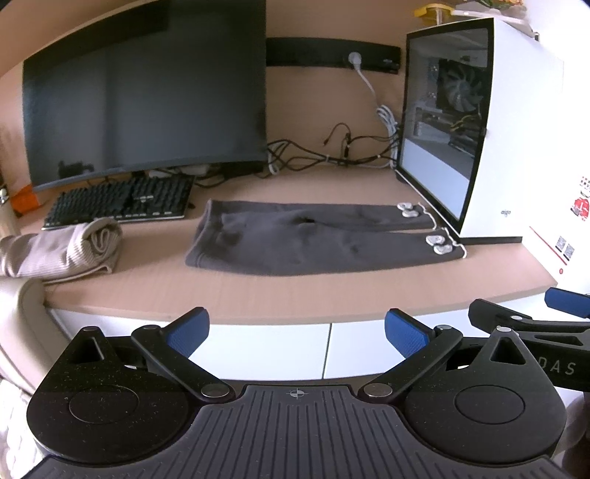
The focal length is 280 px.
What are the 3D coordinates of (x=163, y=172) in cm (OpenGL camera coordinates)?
(-34.7, 19.1, -65.1)

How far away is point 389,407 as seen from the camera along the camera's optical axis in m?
0.05

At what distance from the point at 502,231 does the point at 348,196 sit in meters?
0.35

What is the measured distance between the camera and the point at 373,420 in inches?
1.94

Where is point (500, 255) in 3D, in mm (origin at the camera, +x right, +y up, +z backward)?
(399, -19, -431)

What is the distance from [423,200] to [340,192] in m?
0.20

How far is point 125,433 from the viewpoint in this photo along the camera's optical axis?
4.0cm

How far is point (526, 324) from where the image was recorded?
99 mm

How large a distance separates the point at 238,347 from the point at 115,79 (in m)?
0.62

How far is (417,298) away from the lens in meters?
0.36

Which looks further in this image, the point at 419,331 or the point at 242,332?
the point at 242,332

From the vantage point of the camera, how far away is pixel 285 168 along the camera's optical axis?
759 millimetres

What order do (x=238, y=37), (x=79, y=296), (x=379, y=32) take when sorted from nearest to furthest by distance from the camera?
(x=79, y=296) → (x=238, y=37) → (x=379, y=32)

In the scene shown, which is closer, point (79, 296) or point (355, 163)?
point (79, 296)

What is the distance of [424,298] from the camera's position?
1.168 feet

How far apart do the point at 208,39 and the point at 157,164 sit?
302 mm

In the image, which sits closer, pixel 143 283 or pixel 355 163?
pixel 143 283

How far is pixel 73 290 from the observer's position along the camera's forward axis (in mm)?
343

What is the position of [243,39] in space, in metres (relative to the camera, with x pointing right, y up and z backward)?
(-0.104, 0.413, -0.435)

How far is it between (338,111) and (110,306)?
70.5 cm

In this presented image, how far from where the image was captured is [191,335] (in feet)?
0.36

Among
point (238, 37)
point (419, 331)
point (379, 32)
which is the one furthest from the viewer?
point (379, 32)

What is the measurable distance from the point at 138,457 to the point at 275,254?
15.55 inches
